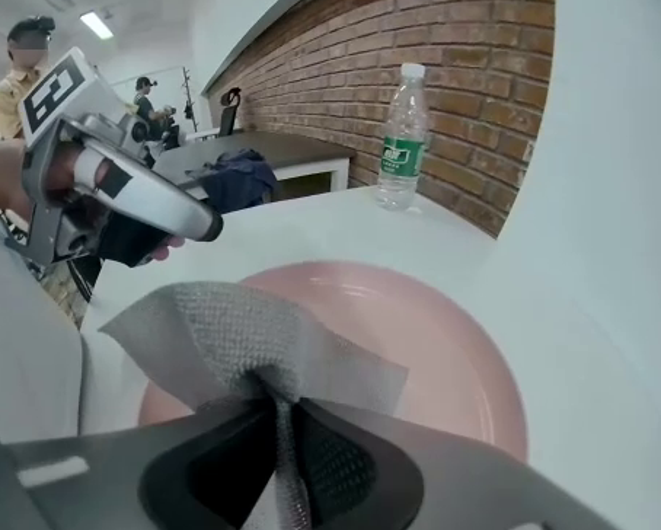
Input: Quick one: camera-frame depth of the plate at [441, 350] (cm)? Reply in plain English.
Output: Around 16.6 cm.
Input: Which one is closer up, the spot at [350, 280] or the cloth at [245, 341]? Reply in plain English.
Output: That would be the cloth at [245, 341].
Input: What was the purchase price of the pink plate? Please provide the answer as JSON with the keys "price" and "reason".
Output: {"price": null, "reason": "The price cannot be determined from the photo."}
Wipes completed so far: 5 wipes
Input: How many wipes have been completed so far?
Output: 5 wipes
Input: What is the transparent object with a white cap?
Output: A plastic bottle
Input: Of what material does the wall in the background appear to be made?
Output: The wall appears to be made of brick.
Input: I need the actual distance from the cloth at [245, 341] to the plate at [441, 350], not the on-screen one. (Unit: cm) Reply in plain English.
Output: Around 15.7 cm, point to point.
